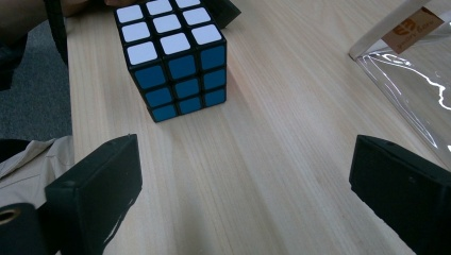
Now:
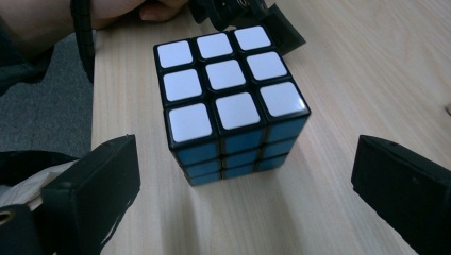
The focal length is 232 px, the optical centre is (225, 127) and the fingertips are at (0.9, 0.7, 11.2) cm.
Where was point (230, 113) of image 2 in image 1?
[169, 44]
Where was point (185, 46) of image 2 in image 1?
[137, 8]
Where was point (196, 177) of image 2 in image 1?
[156, 109]
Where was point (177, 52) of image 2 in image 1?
[131, 12]
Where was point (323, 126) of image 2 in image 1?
[258, 73]
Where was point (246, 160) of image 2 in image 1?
[192, 91]
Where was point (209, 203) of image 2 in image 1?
[171, 137]
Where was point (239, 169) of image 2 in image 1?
[190, 102]
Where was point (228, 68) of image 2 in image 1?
[168, 19]
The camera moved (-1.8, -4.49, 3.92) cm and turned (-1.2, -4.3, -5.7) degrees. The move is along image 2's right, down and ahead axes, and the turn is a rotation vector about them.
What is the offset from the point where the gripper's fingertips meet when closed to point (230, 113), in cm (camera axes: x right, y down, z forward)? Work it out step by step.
Match in image 1: (169, 44)
Lens distortion: small
Corrected for the turn = (169, 44) rotated by (1.2, 4.3, 5.7) degrees = (195, 35)
Shift in y = 35 - 113 = -78 px
Pixels from centre = 35 - 127 = -92 px
Depth = (focal length * move down - pixels from centre * move ahead) / shift = (232 * (-4.49) - (-92) * 3.92) / (-78) = (-1041.68 - (-360.64)) / (-78) = -681.04 / (-78) = 8.7 cm
Right of the camera = (x - centre x) * depth / focal length = (230 - 225) * 8.7 / 232 = 0.2 cm
Down from the camera = (y - centre y) * depth / focal length = (113 - 127) * 8.7 / 232 = -0.5 cm
From the fingertips = (right, down, depth) - fingertips = (0.2, -0.5, 8.7) - (0.9, 0.7, 11.2) = (-0.7, -1.2, -2.5) cm
Between the fingers? no
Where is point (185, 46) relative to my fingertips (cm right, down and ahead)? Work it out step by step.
Match in image 1: (137, 8)
Lens distortion: small
Corrected for the turn = (137, 8) rotated by (1.2, 4.3, 5.7) degrees = (168, -3)
Shift in y = -3 - 46 = -49 px
Pixels from centre = -3 - 127 = -130 px
Depth = (focal length * move down - pixels from centre * move ahead) / shift = (232 * (-4.49) - (-130) * 3.92) / (-49) = (-1041.68 - (-509.6)) / (-49) = -532.08 / (-49) = 10.9 cm
Right of the camera = (x - centre x) * depth / focal length = (185 - 225) * 10.9 / 232 = -1.9 cm
Down from the camera = (y - centre y) * depth / focal length = (46 - 127) * 10.9 / 232 = -3.8 cm
From the fingertips = (right, down, depth) - fingertips = (-1.9, -3.8, 10.9) - (0.9, 0.7, 11.2) = (-2.8, -4.5, -0.3) cm
Between the fingers? no
